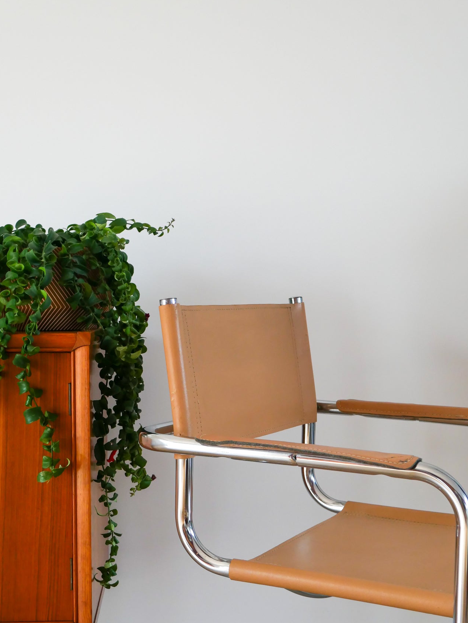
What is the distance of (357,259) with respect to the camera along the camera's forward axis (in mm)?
1578

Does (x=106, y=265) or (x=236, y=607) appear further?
(x=236, y=607)

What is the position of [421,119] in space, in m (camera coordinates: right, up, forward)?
(0.54, 0.56, 1.58)

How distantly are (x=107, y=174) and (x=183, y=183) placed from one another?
217mm

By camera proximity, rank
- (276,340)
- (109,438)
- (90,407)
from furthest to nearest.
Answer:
(109,438) → (276,340) → (90,407)

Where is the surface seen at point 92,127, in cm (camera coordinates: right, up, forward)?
(-40, 52, 154)

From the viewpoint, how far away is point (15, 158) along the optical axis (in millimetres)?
1524

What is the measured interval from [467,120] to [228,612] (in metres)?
1.58

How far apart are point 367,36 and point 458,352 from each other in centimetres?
95

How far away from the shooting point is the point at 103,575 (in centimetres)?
115

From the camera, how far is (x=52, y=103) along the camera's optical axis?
1531mm

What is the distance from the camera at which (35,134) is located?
153 cm

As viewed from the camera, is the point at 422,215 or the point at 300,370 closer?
the point at 300,370

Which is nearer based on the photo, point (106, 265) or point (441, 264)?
point (106, 265)

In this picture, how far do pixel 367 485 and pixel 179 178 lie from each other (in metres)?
1.05

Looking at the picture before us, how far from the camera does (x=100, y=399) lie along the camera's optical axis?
118 centimetres

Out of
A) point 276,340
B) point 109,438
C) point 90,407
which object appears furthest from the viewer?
point 109,438

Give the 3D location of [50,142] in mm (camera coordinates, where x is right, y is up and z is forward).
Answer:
(-520, 479, 1530)

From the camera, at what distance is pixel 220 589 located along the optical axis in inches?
60.4

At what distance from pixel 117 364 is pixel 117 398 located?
0.09 metres

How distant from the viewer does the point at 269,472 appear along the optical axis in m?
1.56

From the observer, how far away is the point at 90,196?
60.4 inches

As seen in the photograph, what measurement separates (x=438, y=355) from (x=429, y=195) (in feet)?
1.52
